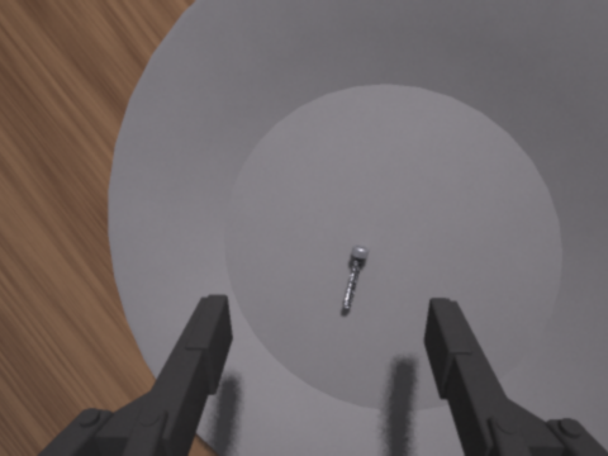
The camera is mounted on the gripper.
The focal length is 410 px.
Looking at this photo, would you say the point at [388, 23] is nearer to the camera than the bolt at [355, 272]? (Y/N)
Y
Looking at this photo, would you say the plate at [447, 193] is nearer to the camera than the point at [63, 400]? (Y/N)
Y
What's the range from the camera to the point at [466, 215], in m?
About 0.167 m
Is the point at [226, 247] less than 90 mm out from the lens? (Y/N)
N
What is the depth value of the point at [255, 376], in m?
About 0.214 m
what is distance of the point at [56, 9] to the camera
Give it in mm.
About 219 mm
